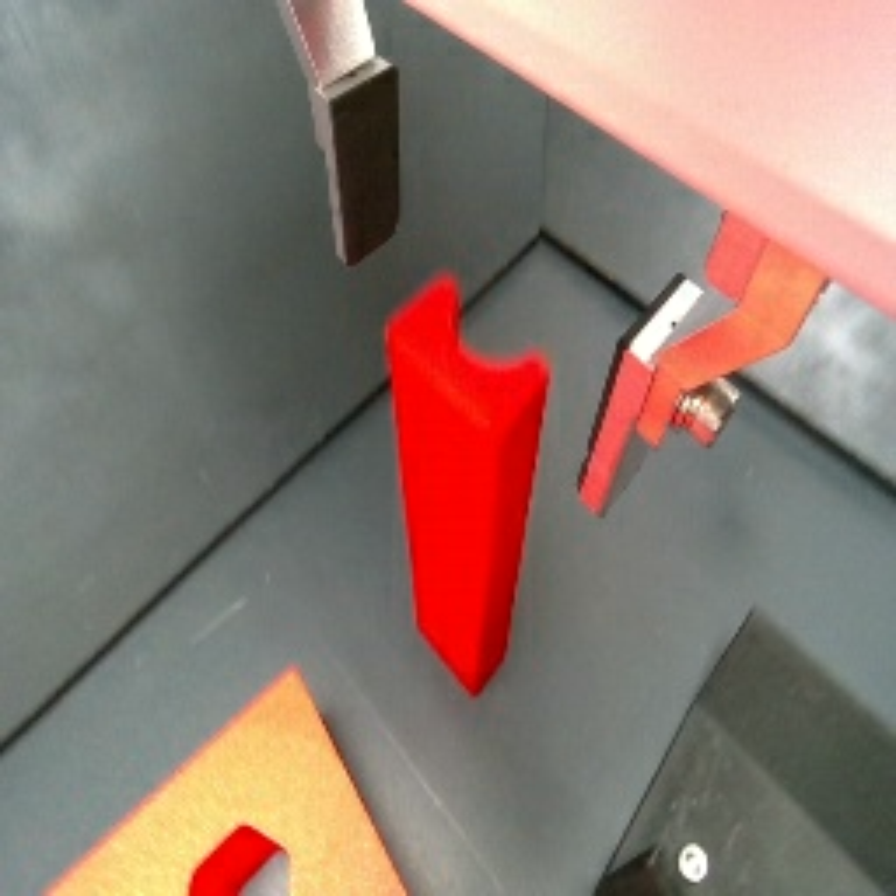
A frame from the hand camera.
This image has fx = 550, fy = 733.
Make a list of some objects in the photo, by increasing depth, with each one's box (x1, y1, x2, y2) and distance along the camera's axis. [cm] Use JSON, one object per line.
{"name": "red block", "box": [385, 280, 550, 696], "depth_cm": 13.7}
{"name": "orange board", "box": [49, 672, 406, 896], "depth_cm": 19.1}

